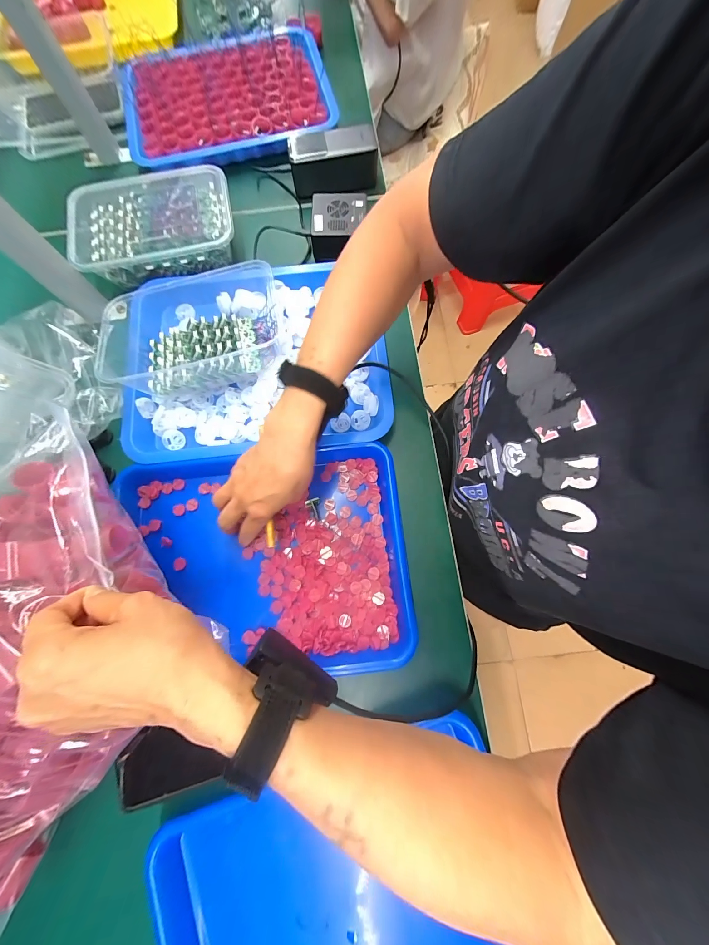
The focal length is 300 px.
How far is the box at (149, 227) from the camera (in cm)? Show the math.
Edge pixels: (67, 244), (232, 213)
Physical size ≈ 23.6 cm
Apparent size = sqrt((232 - 67)^2 + (244 - 213)^2) = 168 px
Distance = focal length * physical size / apparent size = 300 * 23.6 / 168 = 42.1 cm
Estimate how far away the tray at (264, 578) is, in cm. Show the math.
Edge pixels: (115, 494), (396, 494)
Physical size ≈ 32.6 cm
Apparent size = 396 - 115 = 281 px
Distance = focal length * physical size / apparent size = 300 * 32.6 / 281 = 34.8 cm
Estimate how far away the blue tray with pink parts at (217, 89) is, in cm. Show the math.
Edge pixels: (126, 127), (330, 84)
Physical size ≈ 34.8 cm
Apparent size = sqrt((330 - 126)^2 + (127 - 84)^2) = 208 px
Distance = focal length * physical size / apparent size = 300 * 34.8 / 208 = 50.2 cm
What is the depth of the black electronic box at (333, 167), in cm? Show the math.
Edge pixels: (290, 167), (378, 154)
Physical size ≈ 13.5 cm
Apparent size = sqrt((378 - 290)^2 + (167 - 154)^2) = 89 px
Distance = focal length * physical size / apparent size = 300 * 13.5 / 89 = 45.5 cm
